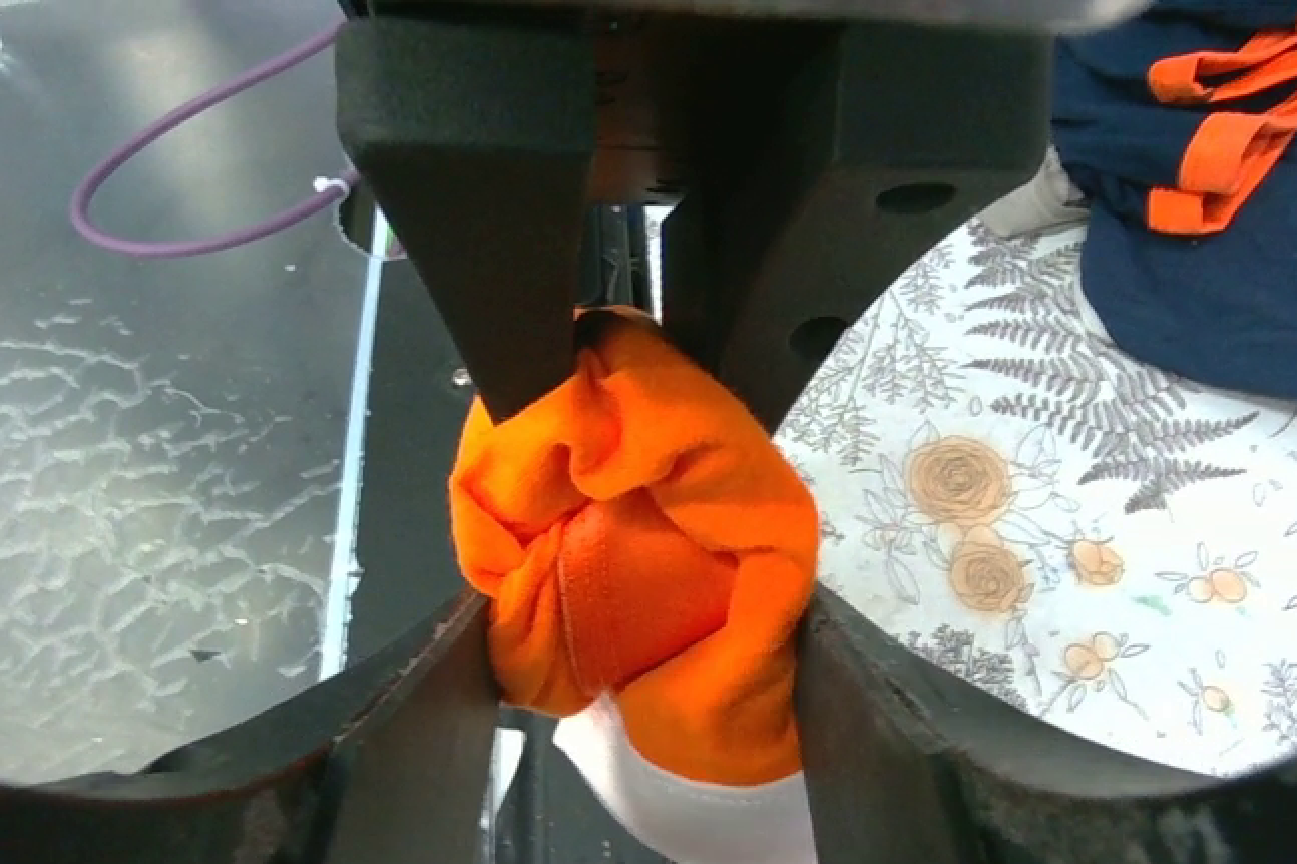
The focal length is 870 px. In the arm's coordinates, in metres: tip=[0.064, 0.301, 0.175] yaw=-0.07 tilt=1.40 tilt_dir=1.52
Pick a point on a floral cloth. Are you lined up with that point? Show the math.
Floral cloth: pixel (1181, 556)
Going straight down, the gripper lands at: (645, 597)
Gap right in the picture ≈ 0.173 m
Gap up in the picture ≈ 0.076 m
Picture right, in the arm's axes = (cos(yaw), sin(yaw)) = (cos(-0.07), sin(-0.07)) = (0.998, -0.070)
Picture up, in the arm's axes = (-sin(yaw), cos(yaw)) = (0.070, 0.998)
Move = gap right · picture right + gap up · picture up = 0.173 · (0.998, -0.070) + 0.076 · (0.070, 0.998) = (0.178, 0.064) m
Goal = tip + move = (0.064, 0.301) + (0.178, 0.064) = (0.242, 0.365) m
Distance to move = √(0.178² + 0.064²) = 0.189 m
Lined up (within 0.02 m)? 0.189 ≥ 0.02, so no
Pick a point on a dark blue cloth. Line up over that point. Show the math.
Dark blue cloth: pixel (1233, 305)
Going straight down, the gripper lands at: (645, 597)
Gap right in the picture ≈ 0.215 m
Gap up in the picture ≈ 0.175 m
Picture right, in the arm's axes = (cos(yaw), sin(yaw)) = (cos(-0.07), sin(-0.07)) = (0.998, -0.070)
Picture up, in the arm's axes = (-sin(yaw), cos(yaw)) = (0.070, 0.998)
Move = gap right · picture right + gap up · picture up = 0.215 · (0.998, -0.070) + 0.175 · (0.070, 0.998) = (0.227, 0.160) m
Goal = tip + move = (0.064, 0.301) + (0.227, 0.160) = (0.291, 0.461) m
Distance to move = √(0.227² + 0.160²) = 0.278 m
Lined up before moving (within 0.02 m)? 0.278 ≥ 0.02, so no
